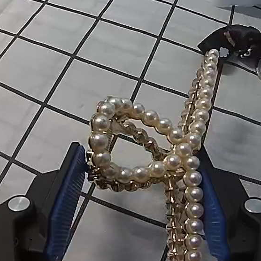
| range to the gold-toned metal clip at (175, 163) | 10.2 cm |
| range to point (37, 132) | 15.8 cm |
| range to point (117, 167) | 11.1 cm |
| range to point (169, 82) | 17.7 cm |
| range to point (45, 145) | 15.5 cm |
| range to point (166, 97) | 17.3 cm |
